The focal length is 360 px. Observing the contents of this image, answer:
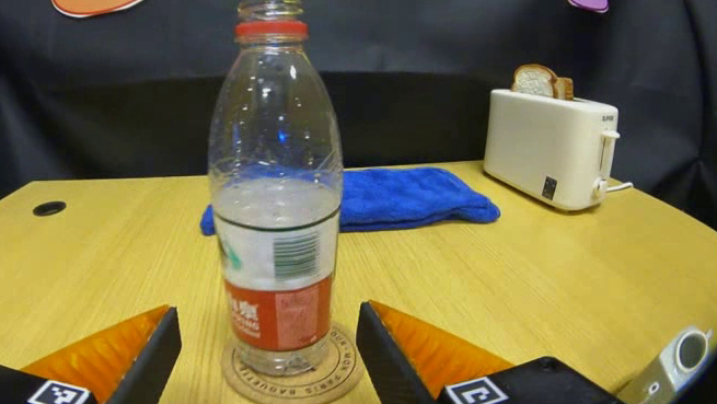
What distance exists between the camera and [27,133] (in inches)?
16.58

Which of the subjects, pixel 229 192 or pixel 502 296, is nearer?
pixel 229 192

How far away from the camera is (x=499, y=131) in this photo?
0.49 metres

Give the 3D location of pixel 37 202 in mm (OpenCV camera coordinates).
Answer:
(-466, 13, 357)

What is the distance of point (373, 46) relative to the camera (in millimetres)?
454

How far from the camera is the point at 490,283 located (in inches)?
11.00

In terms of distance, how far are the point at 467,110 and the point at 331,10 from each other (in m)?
0.27

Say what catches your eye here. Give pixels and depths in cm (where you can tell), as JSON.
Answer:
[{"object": "blue cloth", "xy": [407, 197], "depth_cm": 40.1}, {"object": "round coaster", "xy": [292, 383], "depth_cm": 17.3}, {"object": "teapot", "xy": [675, 361]}, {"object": "white toaster", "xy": [550, 148], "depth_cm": 39.4}, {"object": "clear water bottle", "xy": [276, 207]}]

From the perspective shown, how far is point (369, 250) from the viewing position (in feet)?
1.08

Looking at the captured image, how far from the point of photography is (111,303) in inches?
8.42

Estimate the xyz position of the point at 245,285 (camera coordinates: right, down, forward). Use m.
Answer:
(-0.049, 0.043, 0.148)

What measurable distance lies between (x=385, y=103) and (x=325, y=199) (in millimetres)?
391

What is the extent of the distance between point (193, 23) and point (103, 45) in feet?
0.53

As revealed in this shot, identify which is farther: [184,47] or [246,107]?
[184,47]

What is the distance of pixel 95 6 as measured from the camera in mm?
361

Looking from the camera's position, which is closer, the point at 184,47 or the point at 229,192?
the point at 229,192

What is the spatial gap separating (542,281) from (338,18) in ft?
1.46

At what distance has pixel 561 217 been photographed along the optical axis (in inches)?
15.71
